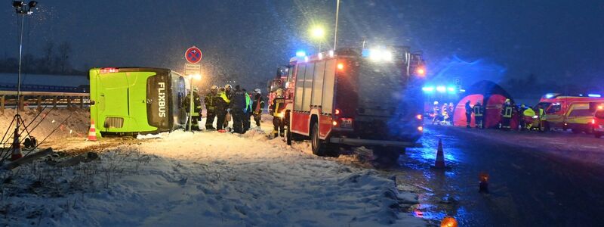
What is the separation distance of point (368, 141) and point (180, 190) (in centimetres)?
582

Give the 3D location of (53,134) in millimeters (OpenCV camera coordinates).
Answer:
(-8385, 702, 17312)

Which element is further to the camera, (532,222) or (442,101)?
(442,101)

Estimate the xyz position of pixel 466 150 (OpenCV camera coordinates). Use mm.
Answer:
(5020, 1119, 15656)

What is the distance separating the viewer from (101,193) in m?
5.91

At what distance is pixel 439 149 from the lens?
11.1 m

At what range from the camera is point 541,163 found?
40.7ft

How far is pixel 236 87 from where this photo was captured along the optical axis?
17.8 meters

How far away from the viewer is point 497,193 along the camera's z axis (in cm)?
838

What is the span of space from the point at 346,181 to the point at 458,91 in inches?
1175

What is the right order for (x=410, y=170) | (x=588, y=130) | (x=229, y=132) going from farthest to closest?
(x=588, y=130) → (x=229, y=132) → (x=410, y=170)

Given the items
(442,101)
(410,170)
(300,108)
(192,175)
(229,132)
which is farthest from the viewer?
(442,101)

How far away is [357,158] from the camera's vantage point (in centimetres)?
1233

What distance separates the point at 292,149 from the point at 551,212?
740 cm

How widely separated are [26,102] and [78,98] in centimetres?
1174

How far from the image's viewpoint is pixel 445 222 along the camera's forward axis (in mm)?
4645

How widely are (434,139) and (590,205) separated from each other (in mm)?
12116

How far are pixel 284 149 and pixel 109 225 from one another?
812cm

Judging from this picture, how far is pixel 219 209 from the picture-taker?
19.7ft

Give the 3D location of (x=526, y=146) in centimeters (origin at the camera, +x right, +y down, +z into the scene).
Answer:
(759, 111, 1730)

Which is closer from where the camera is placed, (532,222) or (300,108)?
(532,222)

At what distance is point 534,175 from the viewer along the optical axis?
10516 millimetres
